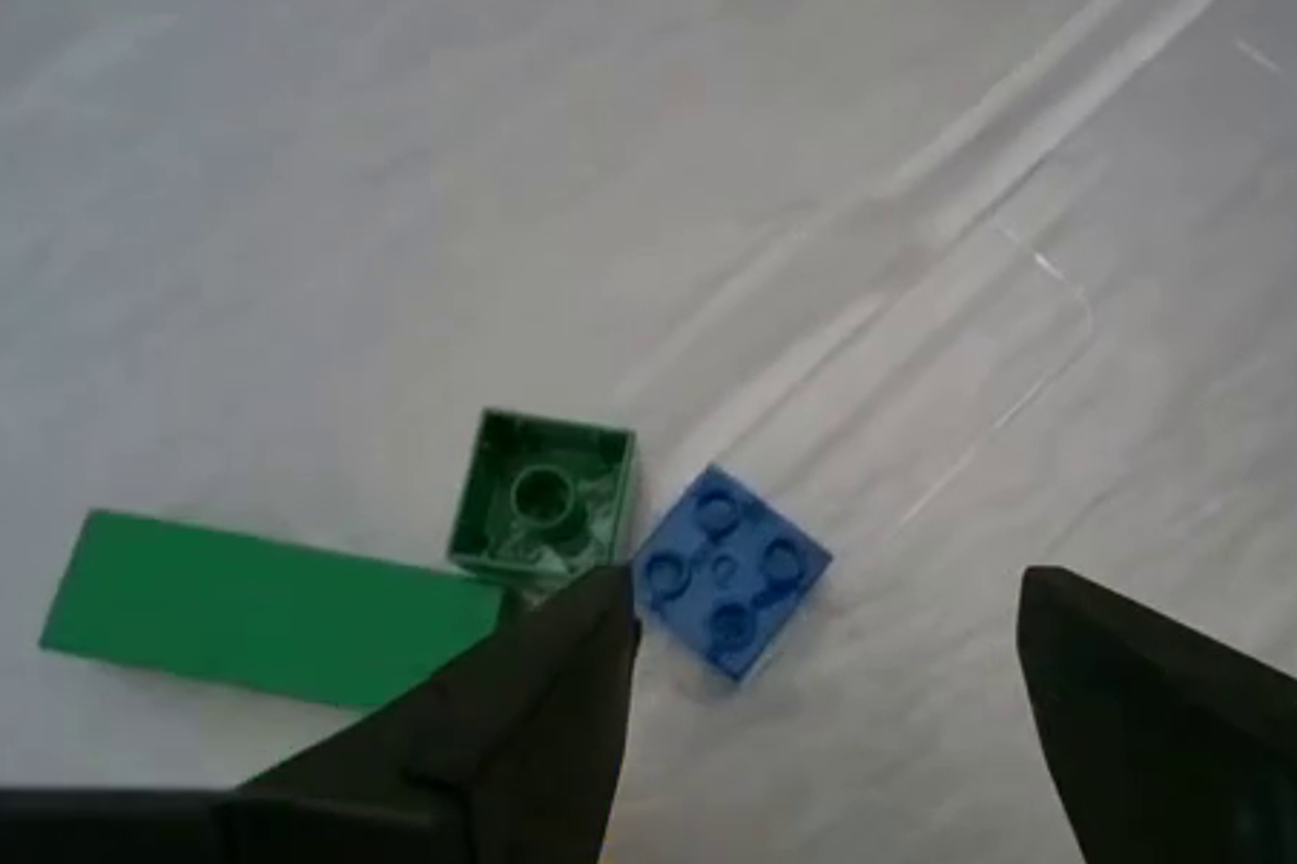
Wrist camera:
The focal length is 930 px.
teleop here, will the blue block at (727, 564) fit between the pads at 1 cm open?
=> Nope
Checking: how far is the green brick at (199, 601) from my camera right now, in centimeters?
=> The green brick at (199, 601) sits about 18.8 cm away.
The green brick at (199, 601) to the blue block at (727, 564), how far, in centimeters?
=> I get 10.8 cm.
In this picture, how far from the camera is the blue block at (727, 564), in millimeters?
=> The blue block at (727, 564) sits about 186 mm away.
